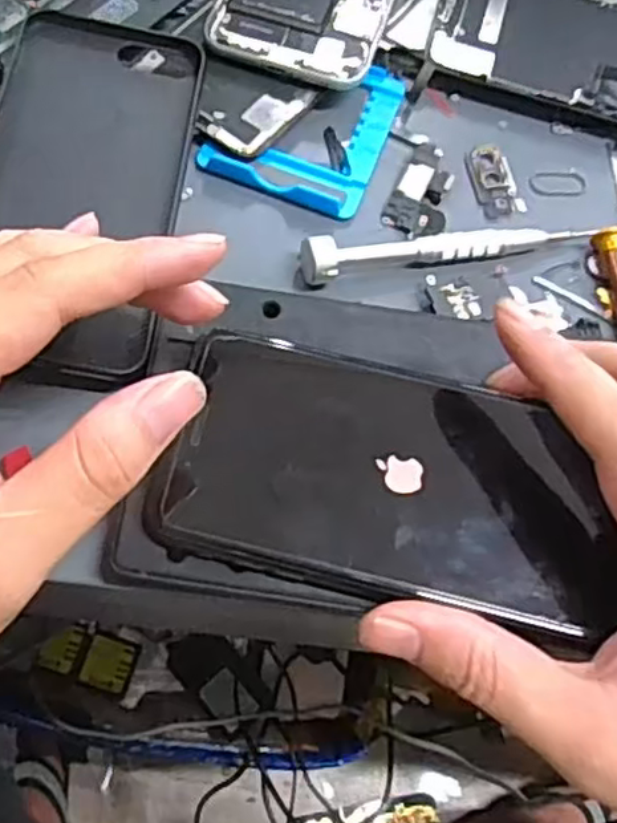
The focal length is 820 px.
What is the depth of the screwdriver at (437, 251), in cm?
32.5
